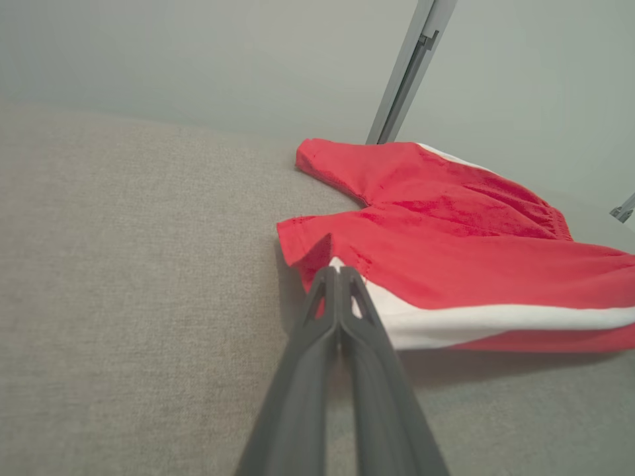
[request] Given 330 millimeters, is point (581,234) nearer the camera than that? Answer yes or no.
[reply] no
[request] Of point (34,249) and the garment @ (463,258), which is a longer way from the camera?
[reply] the garment @ (463,258)
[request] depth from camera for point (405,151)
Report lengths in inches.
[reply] about 13.5 inches
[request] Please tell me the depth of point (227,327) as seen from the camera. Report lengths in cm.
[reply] about 17.7 centimeters
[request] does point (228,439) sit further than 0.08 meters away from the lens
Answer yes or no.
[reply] yes
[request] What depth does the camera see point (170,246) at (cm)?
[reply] about 21.0 centimeters
